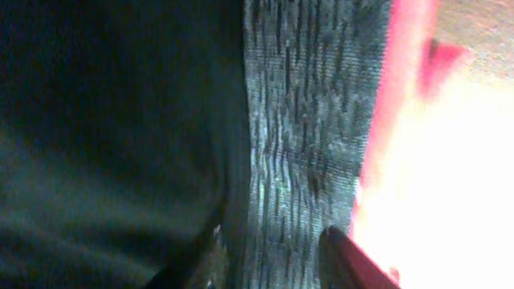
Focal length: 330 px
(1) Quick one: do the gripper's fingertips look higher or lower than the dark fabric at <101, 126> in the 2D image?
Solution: lower
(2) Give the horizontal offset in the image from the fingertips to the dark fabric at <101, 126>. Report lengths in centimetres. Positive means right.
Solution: -6.8
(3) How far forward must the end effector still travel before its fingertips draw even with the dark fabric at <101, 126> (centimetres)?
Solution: 4.5
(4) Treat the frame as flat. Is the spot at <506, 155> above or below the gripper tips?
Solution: above
